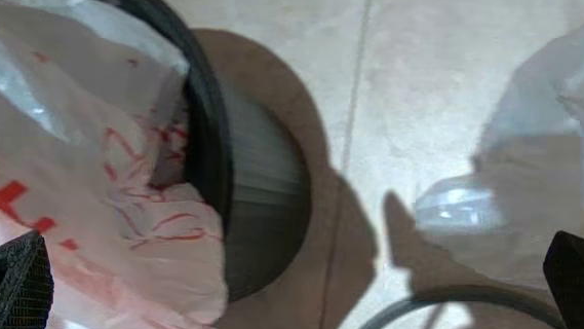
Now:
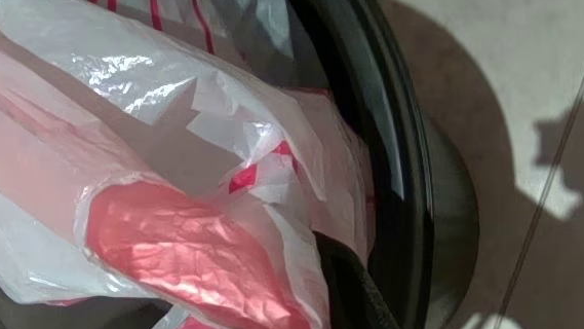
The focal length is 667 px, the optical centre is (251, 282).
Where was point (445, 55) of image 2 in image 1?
[269, 64]
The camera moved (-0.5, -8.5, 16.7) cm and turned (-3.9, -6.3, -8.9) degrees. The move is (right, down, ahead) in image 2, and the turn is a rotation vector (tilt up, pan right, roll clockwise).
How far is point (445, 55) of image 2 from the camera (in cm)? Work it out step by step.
Match in image 1: (269, 64)
Lens distortion: small
Corrected for the turn = (269, 64) rotated by (3.9, 6.3, 8.9) degrees = (383, 21)
Parallax in x = 383 - 445 = -62 px
Pixels from centre = 383 - 251 = 132 px
Depth = (focal length * move right - pixels from centre * move ahead) / parallax = (667 * (-0.5) - 132 * 16.7) / (-62) = (-333.5 - 2204.4) / (-62) = -2537.9 / (-62) = 40.9 cm
